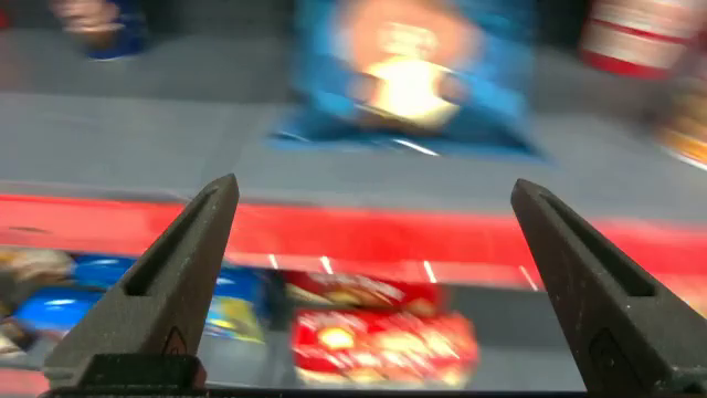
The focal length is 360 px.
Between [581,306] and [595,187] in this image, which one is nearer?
[581,306]

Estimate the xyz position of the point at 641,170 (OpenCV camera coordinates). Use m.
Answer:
(0.211, -0.016, 0.274)

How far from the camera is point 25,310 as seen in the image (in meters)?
0.494

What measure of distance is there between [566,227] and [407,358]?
444 mm

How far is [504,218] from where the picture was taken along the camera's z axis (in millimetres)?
244

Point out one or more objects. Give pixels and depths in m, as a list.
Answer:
- blue shrimp-snack bag [409, 72]: 0.252 m
- red cup [634, 32]: 0.367 m

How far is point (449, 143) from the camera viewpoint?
0.295 metres

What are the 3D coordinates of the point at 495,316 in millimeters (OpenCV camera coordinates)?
(230, 206, 610)

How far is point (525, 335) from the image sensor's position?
0.589 metres

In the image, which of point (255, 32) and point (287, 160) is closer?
point (287, 160)

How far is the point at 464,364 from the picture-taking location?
0.501m

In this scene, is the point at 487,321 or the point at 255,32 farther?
the point at 487,321

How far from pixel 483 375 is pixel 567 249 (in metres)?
0.542

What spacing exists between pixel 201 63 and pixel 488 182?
32.4 cm

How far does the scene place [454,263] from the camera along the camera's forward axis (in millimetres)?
254

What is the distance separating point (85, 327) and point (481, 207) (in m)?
0.224

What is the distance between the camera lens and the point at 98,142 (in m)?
0.296

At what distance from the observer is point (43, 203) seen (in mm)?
249
